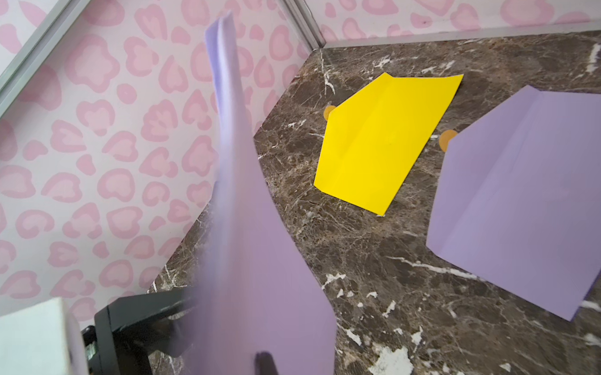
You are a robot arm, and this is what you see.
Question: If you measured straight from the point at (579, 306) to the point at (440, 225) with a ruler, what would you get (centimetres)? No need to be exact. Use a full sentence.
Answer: The actual distance between the point at (579, 306) and the point at (440, 225) is close to 12 centimetres.

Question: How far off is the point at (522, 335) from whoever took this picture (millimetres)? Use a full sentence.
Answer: From where the picture was taken, the point at (522, 335) is about 296 millimetres away.

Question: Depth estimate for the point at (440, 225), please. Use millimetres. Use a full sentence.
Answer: The point at (440, 225) appears at a camera distance of 366 millimetres.

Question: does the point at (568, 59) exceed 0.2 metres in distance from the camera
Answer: yes

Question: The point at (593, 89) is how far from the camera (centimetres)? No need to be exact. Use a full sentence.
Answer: Seen from the camera, the point at (593, 89) lies at a depth of 38 centimetres.

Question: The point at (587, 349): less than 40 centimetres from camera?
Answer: yes

